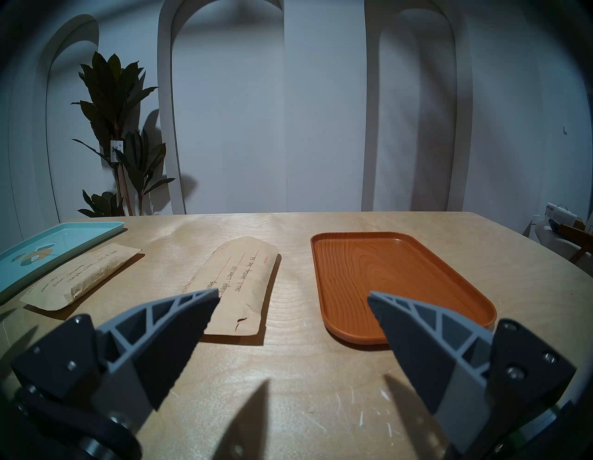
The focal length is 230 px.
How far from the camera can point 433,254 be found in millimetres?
294

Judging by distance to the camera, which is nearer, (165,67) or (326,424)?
(326,424)

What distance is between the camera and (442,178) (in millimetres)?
1667

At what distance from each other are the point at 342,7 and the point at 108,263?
172.9 centimetres

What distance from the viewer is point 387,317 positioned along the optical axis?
92 mm

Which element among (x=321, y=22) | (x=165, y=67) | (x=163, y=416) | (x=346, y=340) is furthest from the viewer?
(x=165, y=67)

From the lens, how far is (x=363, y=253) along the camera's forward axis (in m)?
0.330

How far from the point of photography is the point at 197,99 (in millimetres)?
1453

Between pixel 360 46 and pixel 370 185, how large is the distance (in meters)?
0.923

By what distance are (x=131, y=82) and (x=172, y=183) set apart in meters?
0.673

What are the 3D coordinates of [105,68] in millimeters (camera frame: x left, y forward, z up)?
(975, 909, 833)

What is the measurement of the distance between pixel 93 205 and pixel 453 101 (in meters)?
2.572

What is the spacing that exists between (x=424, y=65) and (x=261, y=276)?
6.454 feet

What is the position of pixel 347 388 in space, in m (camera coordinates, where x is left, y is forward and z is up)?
(-0.036, 0.141, -0.108)

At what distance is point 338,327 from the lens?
193mm

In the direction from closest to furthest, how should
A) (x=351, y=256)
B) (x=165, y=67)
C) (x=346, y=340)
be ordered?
(x=346, y=340)
(x=351, y=256)
(x=165, y=67)

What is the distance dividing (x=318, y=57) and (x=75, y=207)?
2183 mm

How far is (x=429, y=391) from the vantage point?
0.066m

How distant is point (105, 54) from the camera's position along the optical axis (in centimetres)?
113.0

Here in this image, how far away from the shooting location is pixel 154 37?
44.77 inches

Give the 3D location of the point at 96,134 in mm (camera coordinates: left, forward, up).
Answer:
(1120, 1085, 537)

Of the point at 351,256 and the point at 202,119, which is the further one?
the point at 202,119

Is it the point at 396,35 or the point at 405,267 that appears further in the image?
the point at 396,35
